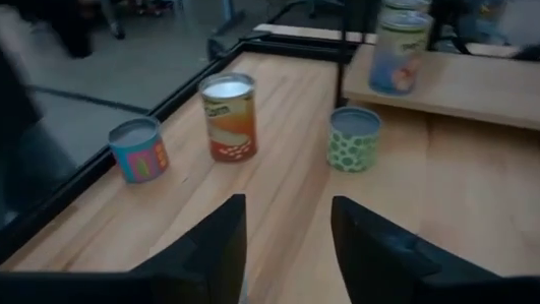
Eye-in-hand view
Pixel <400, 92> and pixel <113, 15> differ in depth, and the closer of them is pixel <400, 92>.
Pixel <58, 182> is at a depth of 405 millimetres.
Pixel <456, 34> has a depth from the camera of 642 millimetres.
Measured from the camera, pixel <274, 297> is 295 millimetres away.
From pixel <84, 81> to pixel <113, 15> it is 1253 millimetres.
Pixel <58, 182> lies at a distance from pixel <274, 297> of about 305 millimetres.
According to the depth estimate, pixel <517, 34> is 2903 millimetres from the camera.
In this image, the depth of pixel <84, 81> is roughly 2773 millimetres.
